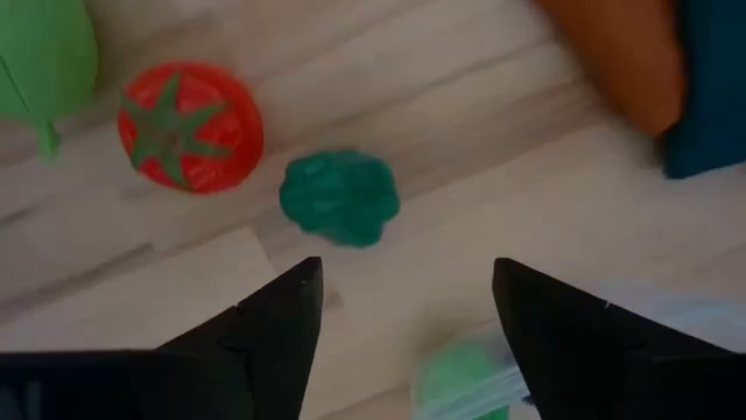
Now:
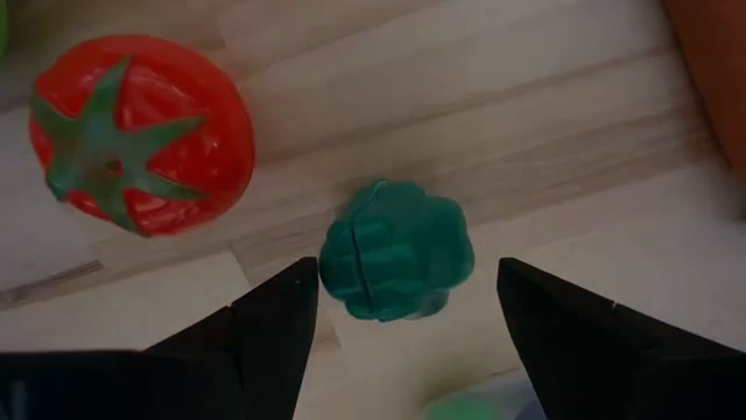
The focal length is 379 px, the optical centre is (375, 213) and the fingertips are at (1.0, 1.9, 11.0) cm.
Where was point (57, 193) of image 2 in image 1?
[136, 165]
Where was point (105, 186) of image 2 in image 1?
[167, 154]
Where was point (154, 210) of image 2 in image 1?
[198, 170]
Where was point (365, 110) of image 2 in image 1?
[337, 105]
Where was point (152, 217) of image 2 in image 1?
[196, 177]
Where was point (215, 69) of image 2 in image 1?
[234, 78]
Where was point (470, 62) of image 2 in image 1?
[406, 64]
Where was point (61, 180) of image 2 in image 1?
[140, 154]
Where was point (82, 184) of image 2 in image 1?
[152, 155]
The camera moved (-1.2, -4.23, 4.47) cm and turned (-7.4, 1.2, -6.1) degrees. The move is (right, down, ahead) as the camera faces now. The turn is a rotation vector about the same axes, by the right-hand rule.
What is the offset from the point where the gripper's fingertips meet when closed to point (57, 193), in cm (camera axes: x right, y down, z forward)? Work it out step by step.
Same point in image 1: (136, 165)
Lens distortion: small
With the camera's turn undone = (136, 165) rotated by (7.4, -1.2, 6.1) degrees = (127, 86)
Parallax in y = 86 − 193 = -107 px
Pixels from centre = 86 − 213 = -127 px
Depth = (focal length × move down − pixels from centre × move ahead) ÷ parallax = (379 × (-4.23) − (-127) × 4.47) ÷ (-107) = (-1603.17 − (-567.69)) ÷ (-107) = -1035.48 ÷ (-107) = 9.7 cm
Right of the camera = (x − centre x) × depth ÷ focal length = (57 − 375) × 9.7 ÷ 379 = -8.1 cm
Down from the camera = (y − centre y) × depth ÷ focal length = (193 − 213) × 9.7 ÷ 379 = -0.5 cm
Offset = (right, down, depth) − fingertips = (-8.1, -0.5, 9.7) − (1.0, 1.9, 11.0) = (-9.1, -2.4, -1.3) cm
Between the fingers? no
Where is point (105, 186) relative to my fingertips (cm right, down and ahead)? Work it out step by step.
Same point in image 1: (167, 154)
Lens distortion: small
With the camera's turn undone = (167, 154) rotated by (7.4, -1.2, 6.1) degrees = (160, 78)
Parallax in y = 78 − 186 = -108 px
Pixels from centre = 78 − 213 = -135 px
Depth = (focal length × move down − pixels from centre × move ahead) ÷ parallax = (379 × (-4.23) − (-135) × 4.47) ÷ (-108) = (-1603.17 − (-603.45)) ÷ (-108) = -999.72 ÷ (-108) = 9.3 cm
Right of the camera = (x − centre x) × depth ÷ focal length = (105 − 375) × 9.3 ÷ 379 = -6.6 cm
Down from the camera = (y − centre y) × depth ÷ focal length = (186 − 213) × 9.3 ÷ 379 = -0.7 cm
Offset = (right, down, depth) − fingertips = (-6.6, -0.7, 9.3) − (1.0, 1.9, 11.0) = (-7.6, -2.6, -1.7) cm
Between the fingers? no
